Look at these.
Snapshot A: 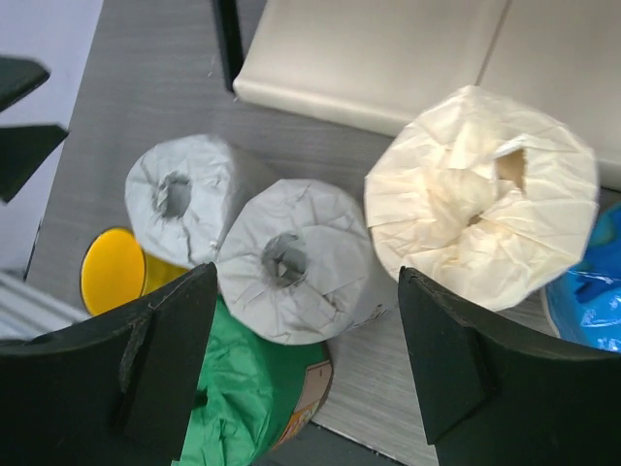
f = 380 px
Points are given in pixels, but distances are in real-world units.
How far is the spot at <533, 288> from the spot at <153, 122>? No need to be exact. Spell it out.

Four hundred forty-seven millimetres.

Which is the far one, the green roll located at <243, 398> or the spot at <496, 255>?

The green roll located at <243, 398>.

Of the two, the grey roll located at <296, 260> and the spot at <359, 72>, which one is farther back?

The spot at <359, 72>.

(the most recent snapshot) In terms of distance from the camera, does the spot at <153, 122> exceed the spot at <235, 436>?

Yes.

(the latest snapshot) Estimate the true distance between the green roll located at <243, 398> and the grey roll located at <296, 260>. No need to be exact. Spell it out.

Eighty-nine millimetres.

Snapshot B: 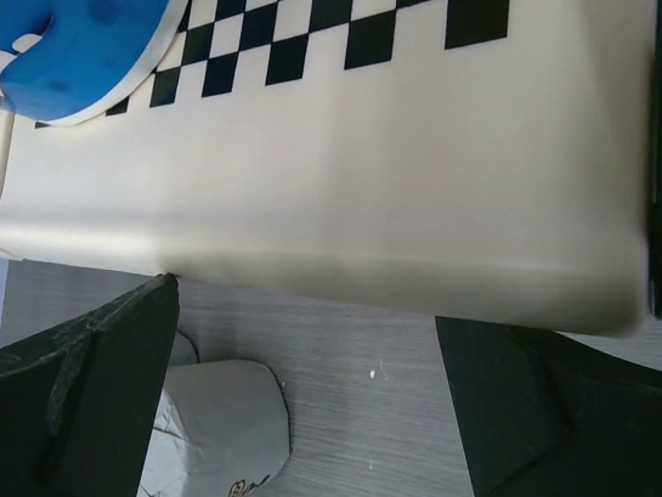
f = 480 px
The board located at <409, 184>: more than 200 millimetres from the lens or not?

No.

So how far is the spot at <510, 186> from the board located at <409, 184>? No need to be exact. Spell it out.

Nineteen millimetres.

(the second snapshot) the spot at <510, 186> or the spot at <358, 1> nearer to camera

The spot at <510, 186>.

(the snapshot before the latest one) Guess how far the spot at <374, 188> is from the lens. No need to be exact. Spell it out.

Two hundred fifteen millimetres.

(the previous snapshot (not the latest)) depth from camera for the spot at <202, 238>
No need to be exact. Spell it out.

Two hundred sixty-five millimetres.

